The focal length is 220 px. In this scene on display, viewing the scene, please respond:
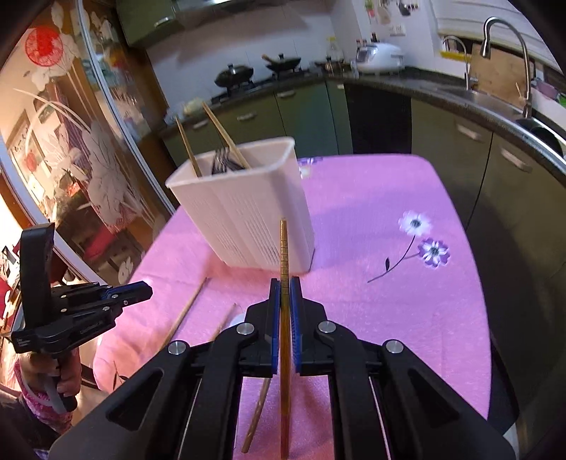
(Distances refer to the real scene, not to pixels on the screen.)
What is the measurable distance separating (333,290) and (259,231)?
4.46 inches

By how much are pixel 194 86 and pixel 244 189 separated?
2.00 m

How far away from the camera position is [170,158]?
1503 mm

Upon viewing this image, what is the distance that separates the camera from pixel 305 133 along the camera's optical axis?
1.57 metres

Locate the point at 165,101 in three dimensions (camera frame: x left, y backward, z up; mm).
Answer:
(1059, -1516, 1206)

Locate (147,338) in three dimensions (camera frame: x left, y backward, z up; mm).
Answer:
(207, -263, -162)

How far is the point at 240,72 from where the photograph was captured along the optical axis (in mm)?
1273

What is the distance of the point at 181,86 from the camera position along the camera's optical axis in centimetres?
149.5

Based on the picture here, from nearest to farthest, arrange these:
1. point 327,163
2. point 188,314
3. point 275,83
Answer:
point 188,314 → point 327,163 → point 275,83

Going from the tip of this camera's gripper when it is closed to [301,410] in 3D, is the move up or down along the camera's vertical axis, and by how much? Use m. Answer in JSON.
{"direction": "down", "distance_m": 0.139}

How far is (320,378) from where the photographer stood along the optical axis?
7.23 inches

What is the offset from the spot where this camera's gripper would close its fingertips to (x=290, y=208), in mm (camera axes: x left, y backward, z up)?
(-8, -73, 60)

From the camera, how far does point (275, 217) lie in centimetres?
20.8

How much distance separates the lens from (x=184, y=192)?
0.21 meters

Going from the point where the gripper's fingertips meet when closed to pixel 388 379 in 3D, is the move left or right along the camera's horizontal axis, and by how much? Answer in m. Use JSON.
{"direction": "right", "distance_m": 0.034}

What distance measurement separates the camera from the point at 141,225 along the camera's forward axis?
917 millimetres

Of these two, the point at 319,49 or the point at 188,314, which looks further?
the point at 319,49

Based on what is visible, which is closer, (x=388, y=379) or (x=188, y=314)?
(x=388, y=379)

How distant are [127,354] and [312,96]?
5.612 feet

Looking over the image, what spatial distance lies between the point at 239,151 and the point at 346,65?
6.327 ft

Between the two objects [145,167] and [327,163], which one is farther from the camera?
[145,167]

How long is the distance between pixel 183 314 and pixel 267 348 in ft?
0.86

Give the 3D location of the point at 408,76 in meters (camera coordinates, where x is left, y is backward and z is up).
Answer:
(-0.725, -0.842, 0.895)

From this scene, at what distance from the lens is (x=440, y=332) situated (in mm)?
171

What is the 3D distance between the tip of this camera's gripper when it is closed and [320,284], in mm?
145

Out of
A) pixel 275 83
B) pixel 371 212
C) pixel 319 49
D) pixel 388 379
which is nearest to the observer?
pixel 388 379

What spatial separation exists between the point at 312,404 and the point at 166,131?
168.3 cm
